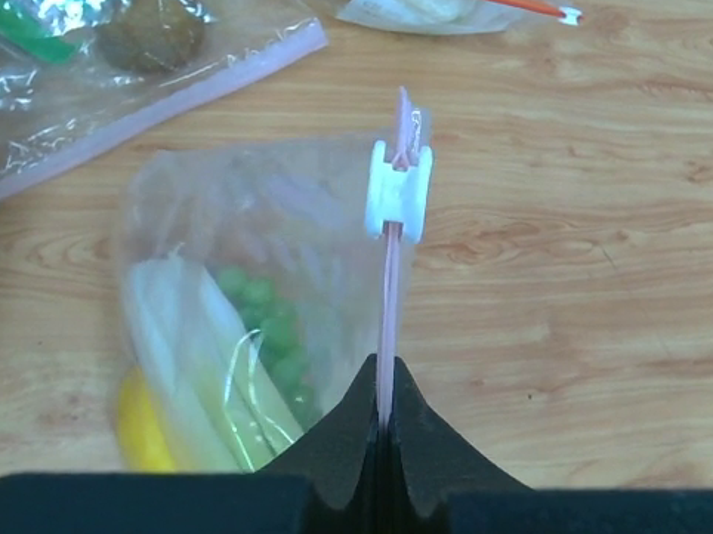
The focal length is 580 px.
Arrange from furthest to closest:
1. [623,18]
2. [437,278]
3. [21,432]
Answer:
[623,18], [437,278], [21,432]

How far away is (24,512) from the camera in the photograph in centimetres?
3.2

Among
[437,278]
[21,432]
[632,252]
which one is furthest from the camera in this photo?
[632,252]

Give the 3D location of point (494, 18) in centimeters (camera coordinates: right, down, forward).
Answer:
(9.8, -17.5, 41.0)

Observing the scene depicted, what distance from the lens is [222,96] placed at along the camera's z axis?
0.417 metres

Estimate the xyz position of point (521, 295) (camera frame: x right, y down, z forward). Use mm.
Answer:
(130, 22, 447)

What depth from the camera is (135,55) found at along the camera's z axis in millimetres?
376

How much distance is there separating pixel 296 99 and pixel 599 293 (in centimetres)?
28.5

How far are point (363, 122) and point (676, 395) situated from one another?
0.344m

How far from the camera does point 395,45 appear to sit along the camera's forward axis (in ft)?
1.497

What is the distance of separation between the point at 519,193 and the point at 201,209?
0.245 metres

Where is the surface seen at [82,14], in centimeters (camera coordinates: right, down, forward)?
(-17.0, -15.7, 37.3)

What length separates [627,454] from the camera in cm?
44.7

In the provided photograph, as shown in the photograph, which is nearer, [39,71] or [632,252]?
[39,71]

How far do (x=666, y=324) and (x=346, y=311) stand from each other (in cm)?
27.7

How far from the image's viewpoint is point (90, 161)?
39.1 centimetres

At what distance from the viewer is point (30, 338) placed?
36.6 centimetres

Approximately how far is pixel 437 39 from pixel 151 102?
226 millimetres

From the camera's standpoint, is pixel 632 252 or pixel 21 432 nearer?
pixel 21 432

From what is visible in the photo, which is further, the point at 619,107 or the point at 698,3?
the point at 698,3

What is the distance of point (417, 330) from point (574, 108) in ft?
0.780

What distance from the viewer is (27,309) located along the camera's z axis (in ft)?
1.208

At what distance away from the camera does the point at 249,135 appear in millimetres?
418
